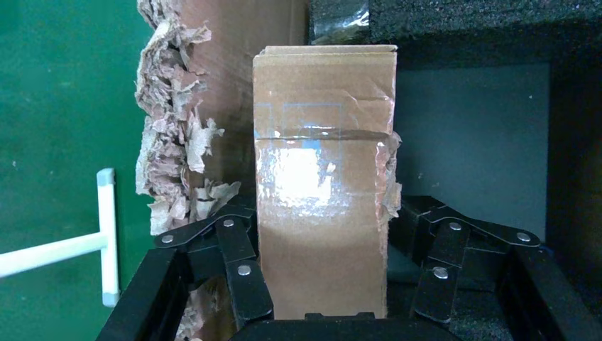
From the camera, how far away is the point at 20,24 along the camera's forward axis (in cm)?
37.6

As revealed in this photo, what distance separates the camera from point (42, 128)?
388 mm

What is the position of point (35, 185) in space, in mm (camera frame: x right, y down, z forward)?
(-351, 15, 403)

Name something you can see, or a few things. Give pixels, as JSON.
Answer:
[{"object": "box", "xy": [322, 178]}]

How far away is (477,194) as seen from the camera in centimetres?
32.1

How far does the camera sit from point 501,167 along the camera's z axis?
0.313 m

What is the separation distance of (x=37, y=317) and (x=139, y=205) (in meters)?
0.254

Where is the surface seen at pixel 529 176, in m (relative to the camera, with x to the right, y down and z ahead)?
(0.230, 0.002, 0.308)

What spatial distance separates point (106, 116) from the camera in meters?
0.361

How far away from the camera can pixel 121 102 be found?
354 mm

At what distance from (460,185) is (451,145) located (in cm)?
4.4

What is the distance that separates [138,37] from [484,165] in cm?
39.7

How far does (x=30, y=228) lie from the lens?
414 millimetres

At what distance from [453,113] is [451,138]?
0.084ft

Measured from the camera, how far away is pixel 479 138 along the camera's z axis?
12.42 inches
